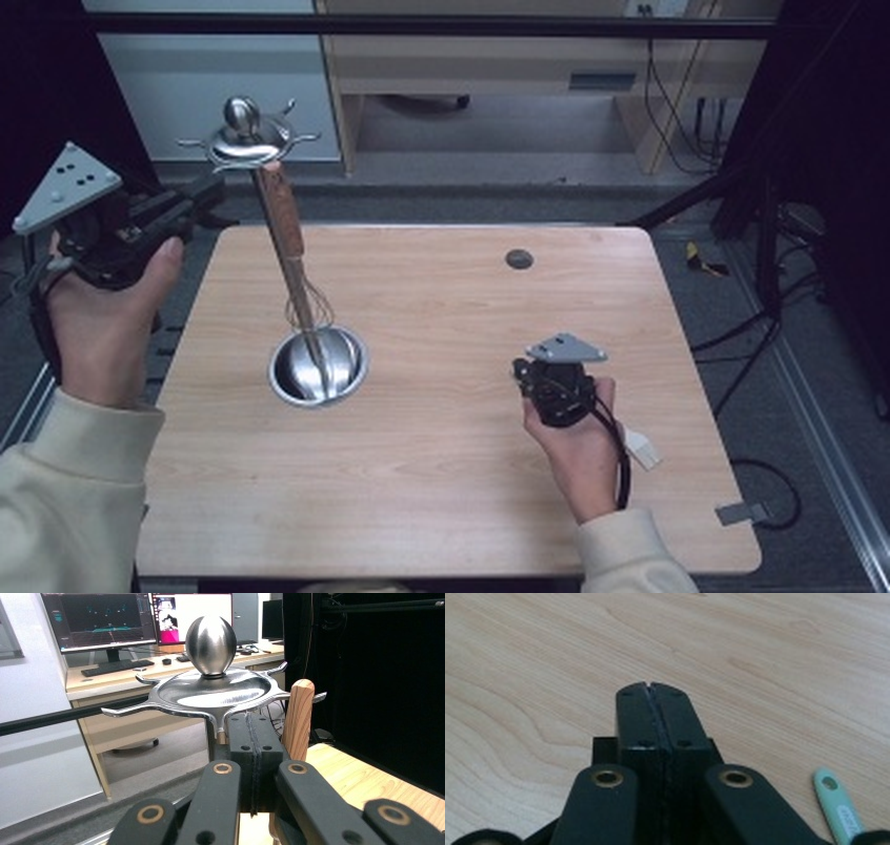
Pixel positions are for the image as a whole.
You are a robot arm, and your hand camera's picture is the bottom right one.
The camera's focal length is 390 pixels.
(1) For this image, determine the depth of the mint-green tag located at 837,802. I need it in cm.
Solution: About 20.7 centimetres.
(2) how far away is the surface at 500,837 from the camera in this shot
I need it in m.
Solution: 0.060 metres from the camera.
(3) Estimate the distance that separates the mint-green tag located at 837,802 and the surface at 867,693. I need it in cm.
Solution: Somewhere around 8.9 centimetres.
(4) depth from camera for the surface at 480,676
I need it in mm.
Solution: It's 222 millimetres away.
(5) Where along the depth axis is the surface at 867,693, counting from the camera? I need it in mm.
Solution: I'd say 261 millimetres.
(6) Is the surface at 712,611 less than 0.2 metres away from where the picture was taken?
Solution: no
